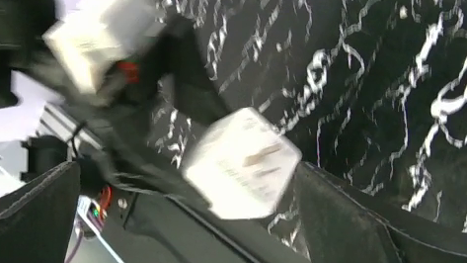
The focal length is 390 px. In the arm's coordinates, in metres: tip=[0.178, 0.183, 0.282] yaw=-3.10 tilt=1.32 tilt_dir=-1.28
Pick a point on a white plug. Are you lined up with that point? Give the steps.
White plug: pixel (240, 165)
Going straight down, the gripper lands at: (405, 218)
Gap right in the image: about -0.056 m
Gap up in the image: about 0.030 m
Image right, in the arm's axes = (cos(yaw), sin(yaw)) = (cos(-3.10), sin(-3.10)) = (-0.999, -0.042)
Image up, in the arm's axes = (-sin(yaw), cos(yaw)) = (0.042, -0.999)
Move = gap right * image right + gap up * image up = -0.056 * (-0.999, -0.042) + 0.030 * (0.042, -0.999) = (0.057, -0.028) m
Target = tip + move = (0.178, 0.183) + (0.057, -0.028) = (0.235, 0.155) m
Distance to move = sqrt(0.057^2 + (-0.028)^2) = 0.064 m
Lined up (within 0.02 m)? 0.064 >= 0.02, so no
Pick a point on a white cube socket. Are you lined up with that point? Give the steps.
White cube socket: pixel (113, 26)
Going straight down, the gripper lands at: (405, 218)
Gap right in the image: about -0.046 m
Gap up in the image: about 0.083 m
Image right, in the arm's axes = (cos(yaw), sin(yaw)) = (cos(-3.10), sin(-3.10)) = (-0.999, -0.042)
Image up, in the arm's axes = (-sin(yaw), cos(yaw)) = (0.042, -0.999)
Move = gap right * image right + gap up * image up = -0.046 * (-0.999, -0.042) + 0.083 * (0.042, -0.999) = (0.049, -0.081) m
Target = tip + move = (0.178, 0.183) + (0.049, -0.081) = (0.227, 0.102) m
Distance to move = sqrt(0.049^2 + (-0.081)^2) = 0.095 m
Lined up (within 0.02 m)? 0.095 >= 0.02, so no
